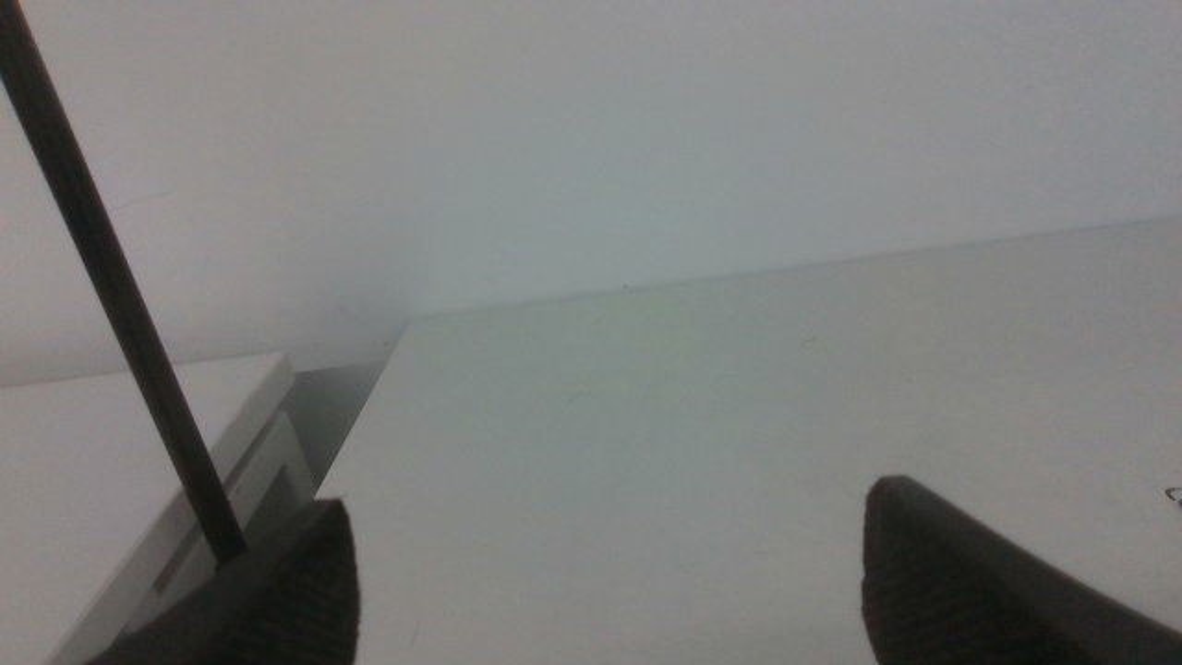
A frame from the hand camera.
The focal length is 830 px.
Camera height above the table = 25.1 cm.
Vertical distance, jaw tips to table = 17.5 cm.
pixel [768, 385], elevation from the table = 0.0 cm.
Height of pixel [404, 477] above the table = 0.0 cm.
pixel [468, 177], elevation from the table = 11.2 cm.
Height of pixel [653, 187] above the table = 8.4 cm.
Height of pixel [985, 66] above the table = 13.0 cm.
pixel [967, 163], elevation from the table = 6.4 cm.
